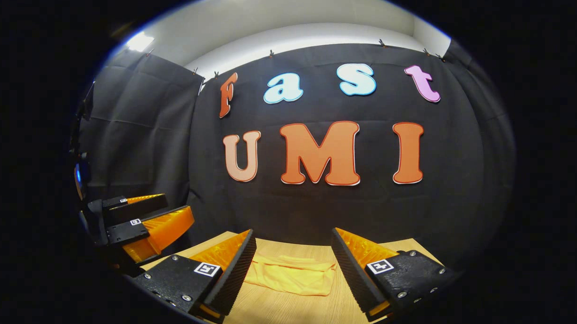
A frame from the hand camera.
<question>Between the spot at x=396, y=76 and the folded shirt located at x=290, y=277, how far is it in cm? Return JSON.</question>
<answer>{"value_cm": 118.7}</answer>
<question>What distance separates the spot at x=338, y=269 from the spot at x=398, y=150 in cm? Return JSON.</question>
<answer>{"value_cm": 64.7}</answer>
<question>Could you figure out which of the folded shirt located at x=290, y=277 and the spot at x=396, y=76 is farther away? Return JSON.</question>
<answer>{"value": "spot at x=396, y=76"}</answer>
